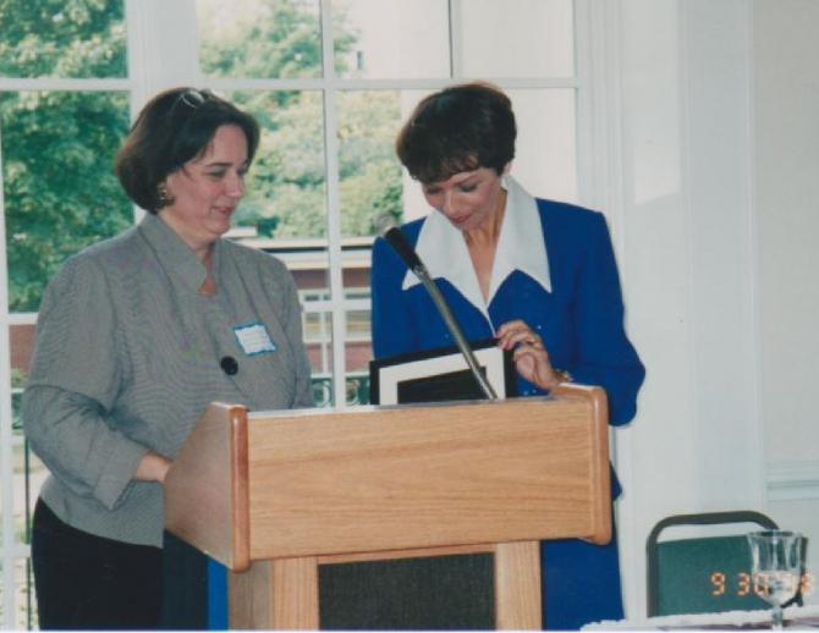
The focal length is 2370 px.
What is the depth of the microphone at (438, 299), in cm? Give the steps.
Opposite edges: (389, 228), (498, 398)
Actual span across the line of sight ≈ 28.8 cm
Apparent span = √((498 − 389)² + (398 − 228)²) = 202 px
Depth = focal length × actual span ÷ apparent span = 2370 × 28.8 ÷ 202 = 337.9 cm
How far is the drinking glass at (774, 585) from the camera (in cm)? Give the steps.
Opposite edges: (774, 530), (776, 629)
Actual span across the line of sight ≈ 13.4 cm
Apparent span = √((776 − 774)² + (629 − 530)²) = 99 px
Depth = focal length × actual span ÷ apparent span = 2370 × 13.4 ÷ 99 = 320.8 cm
